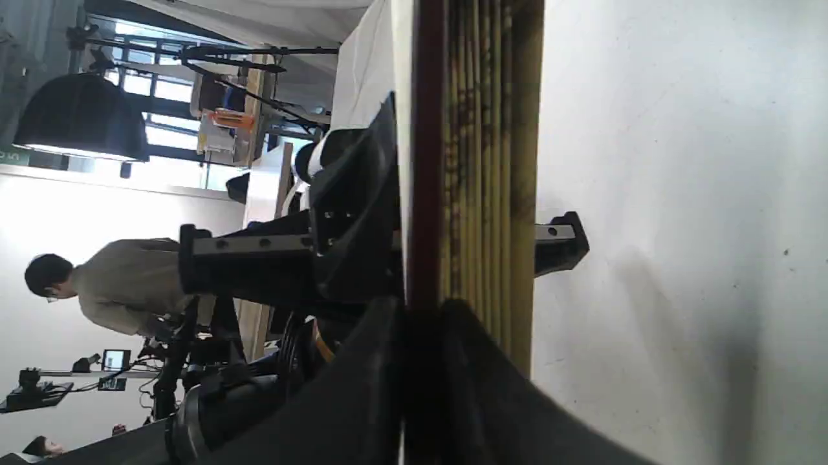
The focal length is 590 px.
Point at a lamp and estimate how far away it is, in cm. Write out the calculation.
Position in the image: (81, 121)
Opposite edges: (80, 155), (89, 73)
Span in pixels = sqrt((89 - 80)^2 + (155 - 73)^2) = 82 px
Actual span: about 48.4 cm
Distance = focal length * actual span / span in pixels = 590 * 48.4 / 82 = 348.2 cm
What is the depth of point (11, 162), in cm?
431.9
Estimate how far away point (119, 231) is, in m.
4.000
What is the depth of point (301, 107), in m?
3.300
